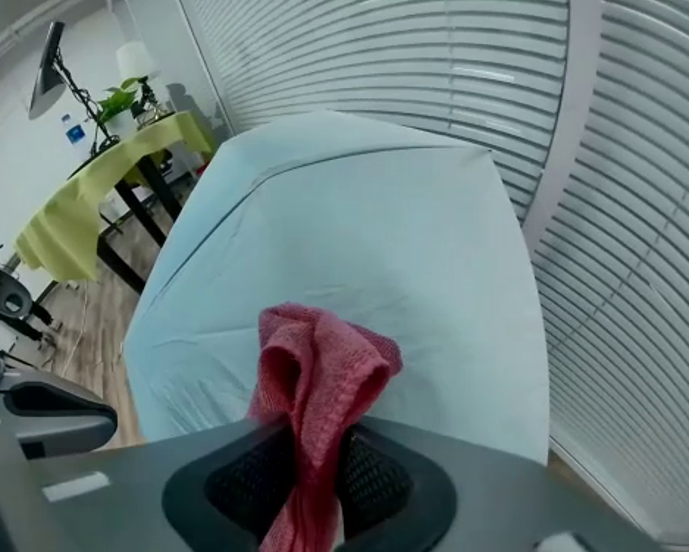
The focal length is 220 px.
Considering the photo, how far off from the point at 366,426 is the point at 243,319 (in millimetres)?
121

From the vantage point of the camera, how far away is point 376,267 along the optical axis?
149 millimetres

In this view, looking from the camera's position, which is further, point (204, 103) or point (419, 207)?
point (204, 103)

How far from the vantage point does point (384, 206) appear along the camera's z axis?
0.166m

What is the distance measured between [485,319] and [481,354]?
0.078 ft

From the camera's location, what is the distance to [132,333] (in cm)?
24.7

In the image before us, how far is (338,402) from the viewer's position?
0.073m

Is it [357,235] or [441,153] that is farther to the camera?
[441,153]

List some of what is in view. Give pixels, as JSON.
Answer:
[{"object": "green plant", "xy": [121, 99]}, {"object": "yellow-green cover", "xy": [71, 223]}]

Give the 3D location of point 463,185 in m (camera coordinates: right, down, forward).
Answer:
(0.102, -0.078, 0.178)

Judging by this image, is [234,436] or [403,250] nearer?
[234,436]

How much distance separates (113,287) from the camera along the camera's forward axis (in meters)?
1.213

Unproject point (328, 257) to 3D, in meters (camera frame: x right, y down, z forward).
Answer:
(-0.011, -0.013, 0.154)

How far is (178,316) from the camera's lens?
0.605 ft

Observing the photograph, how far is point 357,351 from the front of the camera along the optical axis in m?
0.079

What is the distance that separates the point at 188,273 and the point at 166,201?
1.017m

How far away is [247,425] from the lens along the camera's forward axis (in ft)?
0.238

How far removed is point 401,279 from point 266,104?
80.3 centimetres
